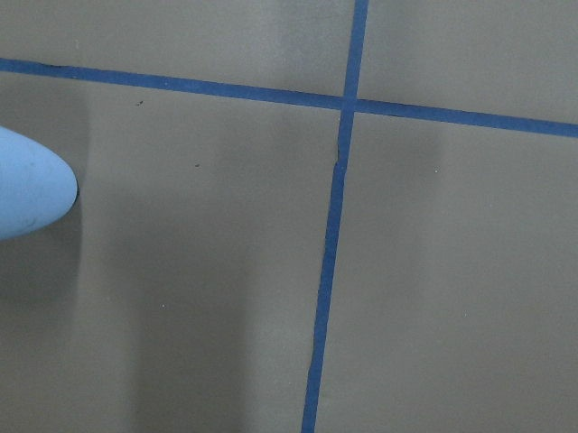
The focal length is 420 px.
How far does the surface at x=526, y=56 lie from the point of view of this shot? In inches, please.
Around 12.5 inches.
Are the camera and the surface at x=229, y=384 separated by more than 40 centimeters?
No.
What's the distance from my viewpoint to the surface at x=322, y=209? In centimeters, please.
Approximately 32.3 centimeters.
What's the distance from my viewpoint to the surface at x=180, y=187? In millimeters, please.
324 millimeters, roughly.
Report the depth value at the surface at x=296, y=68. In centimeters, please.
32.0 centimeters, roughly.
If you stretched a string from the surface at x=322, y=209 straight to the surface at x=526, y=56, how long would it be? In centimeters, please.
approx 19.4 centimeters
